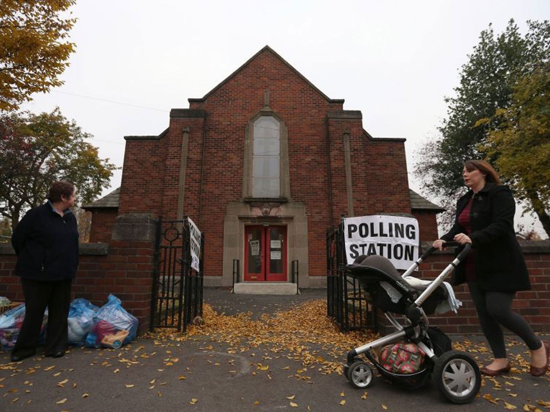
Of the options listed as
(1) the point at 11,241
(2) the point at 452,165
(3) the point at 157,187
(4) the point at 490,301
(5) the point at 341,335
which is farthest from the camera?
(2) the point at 452,165

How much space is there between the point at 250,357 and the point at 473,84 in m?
21.9

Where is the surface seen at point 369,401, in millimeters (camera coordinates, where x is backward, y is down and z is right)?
(-2455, 1490, 718)

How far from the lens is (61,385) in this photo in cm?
272

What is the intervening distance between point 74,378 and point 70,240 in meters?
1.52

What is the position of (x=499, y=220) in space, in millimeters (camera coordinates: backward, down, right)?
(-2814, 130, 1954)

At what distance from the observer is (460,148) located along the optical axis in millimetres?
19766

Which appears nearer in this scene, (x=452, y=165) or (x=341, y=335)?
(x=341, y=335)

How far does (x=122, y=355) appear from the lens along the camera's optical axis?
11.7 feet

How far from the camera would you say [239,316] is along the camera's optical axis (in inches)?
251

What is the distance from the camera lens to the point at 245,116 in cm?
1258

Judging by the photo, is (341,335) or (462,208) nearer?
(462,208)

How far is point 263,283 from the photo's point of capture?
10422 millimetres

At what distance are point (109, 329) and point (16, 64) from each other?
7.60 m

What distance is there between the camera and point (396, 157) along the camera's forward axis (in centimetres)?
1254

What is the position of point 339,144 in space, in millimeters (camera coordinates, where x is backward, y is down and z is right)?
(-12156, -2331, 2432)

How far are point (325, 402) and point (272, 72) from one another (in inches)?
502

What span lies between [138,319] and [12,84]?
7412mm

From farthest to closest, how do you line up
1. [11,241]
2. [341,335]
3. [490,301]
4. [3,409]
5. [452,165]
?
[452,165]
[341,335]
[11,241]
[490,301]
[3,409]

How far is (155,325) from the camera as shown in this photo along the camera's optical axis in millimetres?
4629

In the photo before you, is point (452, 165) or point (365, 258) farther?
point (452, 165)

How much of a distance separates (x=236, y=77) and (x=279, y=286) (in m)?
8.40

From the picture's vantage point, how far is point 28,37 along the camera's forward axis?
7648 millimetres
